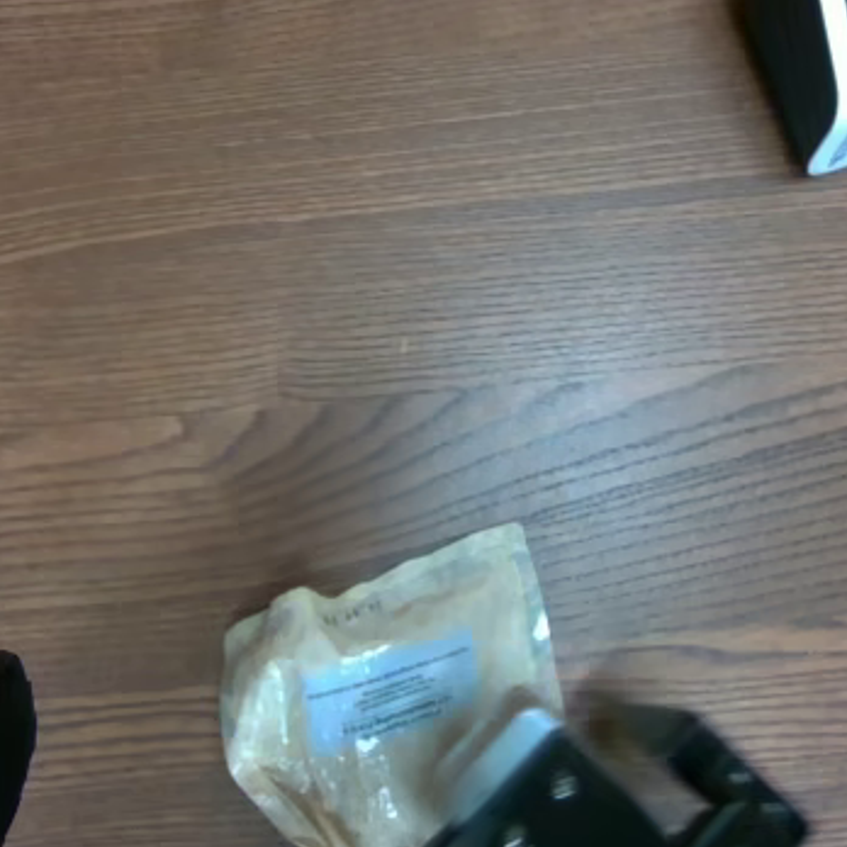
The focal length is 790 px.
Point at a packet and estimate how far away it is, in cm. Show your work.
Position in the image: (371, 672)
Edge pixels: (226, 760), (552, 659)
Size in pixels = sqrt((552 - 226)^2 + (760 - 659)^2) = 341 px
True size ≈ 14.3 cm
Distance from the camera = focal length * true size / size in pixels = 790 * 14.3 / 341 = 33.1 cm
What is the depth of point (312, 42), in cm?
39.0
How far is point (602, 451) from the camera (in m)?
0.366
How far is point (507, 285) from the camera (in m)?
0.375
